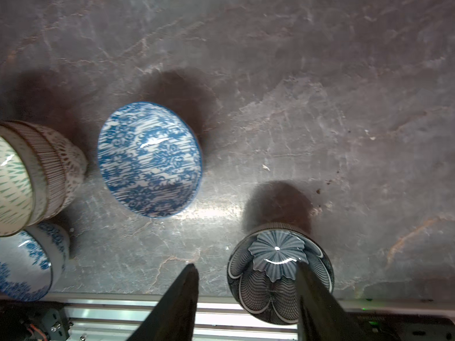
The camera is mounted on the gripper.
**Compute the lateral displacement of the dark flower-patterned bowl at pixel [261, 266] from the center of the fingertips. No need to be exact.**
Right: 22 mm

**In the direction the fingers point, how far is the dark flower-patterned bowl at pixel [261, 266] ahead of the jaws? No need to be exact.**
113 mm

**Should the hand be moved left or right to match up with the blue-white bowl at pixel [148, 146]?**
Left

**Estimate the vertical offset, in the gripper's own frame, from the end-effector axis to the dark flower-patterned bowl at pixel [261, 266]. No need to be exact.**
Down: 142 mm

